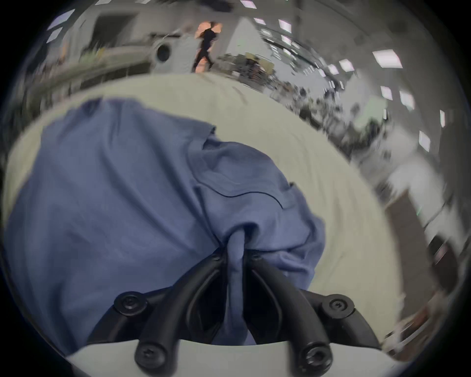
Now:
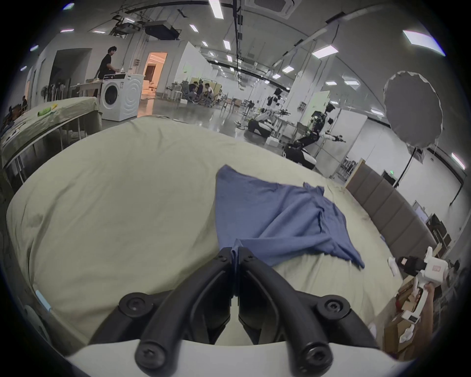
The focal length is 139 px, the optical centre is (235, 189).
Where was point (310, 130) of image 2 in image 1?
[363, 135]
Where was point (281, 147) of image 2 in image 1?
hidden
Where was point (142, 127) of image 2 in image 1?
[215, 82]
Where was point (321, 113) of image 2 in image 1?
[377, 122]
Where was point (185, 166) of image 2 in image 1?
[284, 136]
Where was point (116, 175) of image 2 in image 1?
[204, 119]
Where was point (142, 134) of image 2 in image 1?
[219, 88]
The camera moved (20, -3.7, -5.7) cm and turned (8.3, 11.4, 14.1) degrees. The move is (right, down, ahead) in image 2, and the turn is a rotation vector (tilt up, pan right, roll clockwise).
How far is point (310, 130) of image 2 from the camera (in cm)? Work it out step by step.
In image 1: (363, 135)
Lens distortion: too large to triangulate
Depth by eye ≈ 243.6 cm
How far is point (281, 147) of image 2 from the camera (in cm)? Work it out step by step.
In image 1: hidden, so can't triangulate
Depth by eye ≈ 361.6 cm
